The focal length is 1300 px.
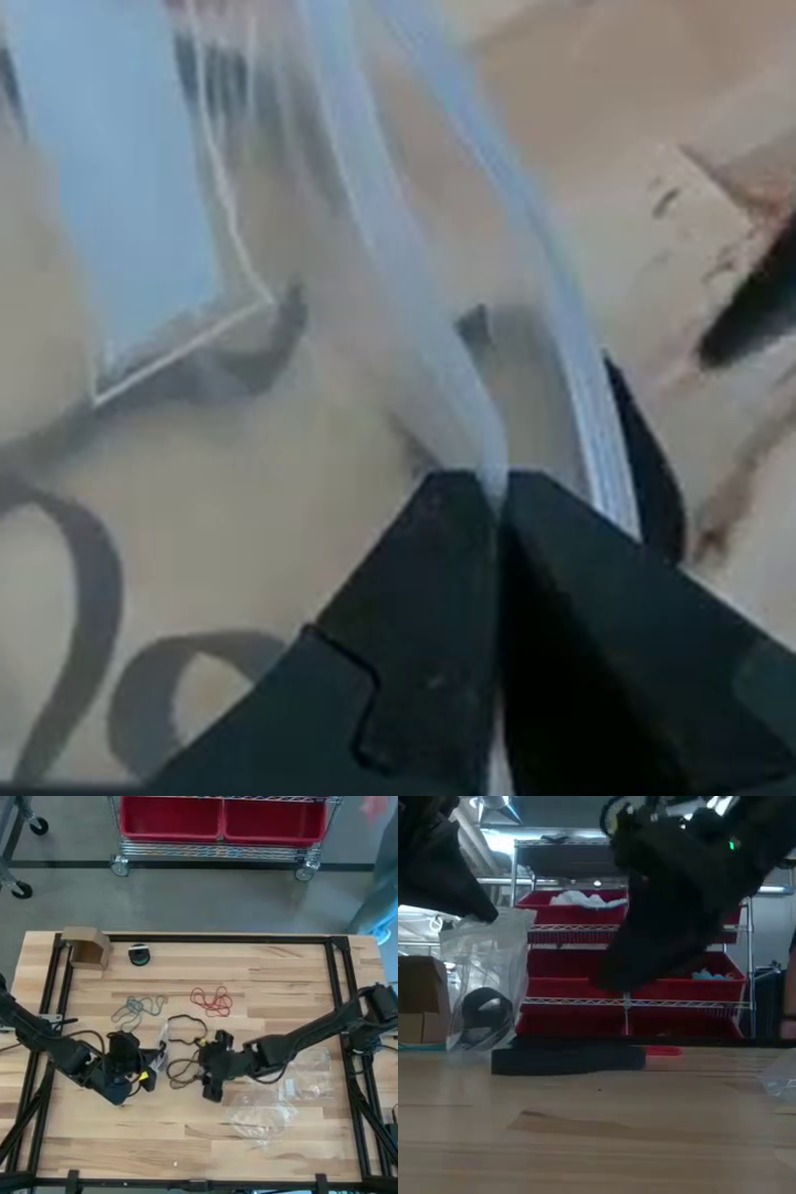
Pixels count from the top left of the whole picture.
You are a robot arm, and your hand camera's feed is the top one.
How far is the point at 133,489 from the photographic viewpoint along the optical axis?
23.6 cm

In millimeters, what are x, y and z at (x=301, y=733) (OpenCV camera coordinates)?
(-5, 16, 63)

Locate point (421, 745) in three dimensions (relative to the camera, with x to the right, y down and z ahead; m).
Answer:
(0.001, 0.016, 0.062)

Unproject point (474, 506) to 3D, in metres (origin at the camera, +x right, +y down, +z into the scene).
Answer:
(0.005, 0.008, 0.095)

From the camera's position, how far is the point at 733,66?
38.3 centimetres

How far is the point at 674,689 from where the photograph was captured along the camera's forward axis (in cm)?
6.8

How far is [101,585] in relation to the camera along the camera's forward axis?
0.225m

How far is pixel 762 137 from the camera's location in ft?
1.214

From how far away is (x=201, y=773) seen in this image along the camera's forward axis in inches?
2.30

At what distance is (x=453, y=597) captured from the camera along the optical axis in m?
0.080

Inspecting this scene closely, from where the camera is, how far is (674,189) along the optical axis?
13.47 inches

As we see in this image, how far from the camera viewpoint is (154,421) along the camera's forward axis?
0.244m
